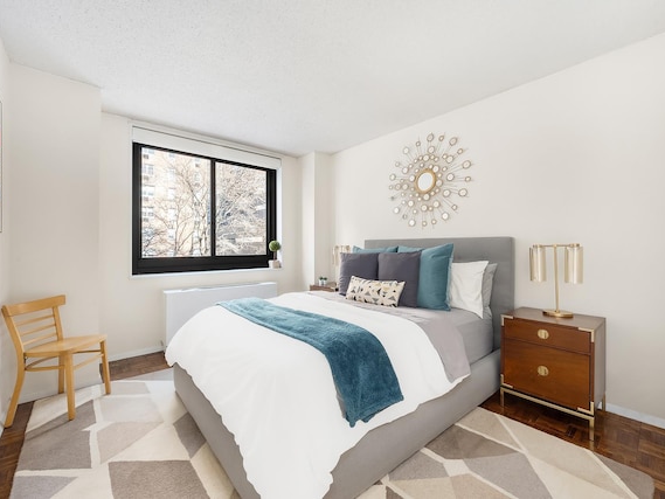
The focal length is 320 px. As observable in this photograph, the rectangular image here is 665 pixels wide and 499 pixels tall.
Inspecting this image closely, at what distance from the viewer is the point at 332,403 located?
1392 millimetres

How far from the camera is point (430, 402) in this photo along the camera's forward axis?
1.88 meters

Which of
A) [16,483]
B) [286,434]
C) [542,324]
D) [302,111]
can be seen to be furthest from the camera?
[302,111]

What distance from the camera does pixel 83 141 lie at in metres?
2.69

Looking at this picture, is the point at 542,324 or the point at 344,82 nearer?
the point at 542,324

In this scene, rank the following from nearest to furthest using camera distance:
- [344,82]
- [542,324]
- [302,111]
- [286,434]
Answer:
1. [286,434]
2. [542,324]
3. [344,82]
4. [302,111]

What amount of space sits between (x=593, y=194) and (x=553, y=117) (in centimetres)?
69

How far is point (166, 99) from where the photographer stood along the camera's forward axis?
294 centimetres

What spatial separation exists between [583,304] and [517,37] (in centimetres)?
194

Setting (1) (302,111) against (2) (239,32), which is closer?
(2) (239,32)

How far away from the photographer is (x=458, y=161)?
10.3ft

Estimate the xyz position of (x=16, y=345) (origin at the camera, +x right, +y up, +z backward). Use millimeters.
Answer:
(-2117, -644, -2125)

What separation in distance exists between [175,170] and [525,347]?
405 centimetres

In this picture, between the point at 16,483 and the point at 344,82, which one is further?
the point at 344,82

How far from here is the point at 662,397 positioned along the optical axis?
207cm

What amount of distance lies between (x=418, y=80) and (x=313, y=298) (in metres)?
2.04

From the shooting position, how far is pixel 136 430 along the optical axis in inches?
80.3

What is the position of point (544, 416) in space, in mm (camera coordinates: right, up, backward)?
(1480, -1168, -2214)

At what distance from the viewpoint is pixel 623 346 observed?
7.26ft

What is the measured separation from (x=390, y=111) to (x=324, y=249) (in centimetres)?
210

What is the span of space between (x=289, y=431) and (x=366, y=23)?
2.26 meters

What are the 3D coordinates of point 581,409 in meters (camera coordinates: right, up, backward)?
(1.58, -1.02, -2.01)

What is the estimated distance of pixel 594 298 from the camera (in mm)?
2318
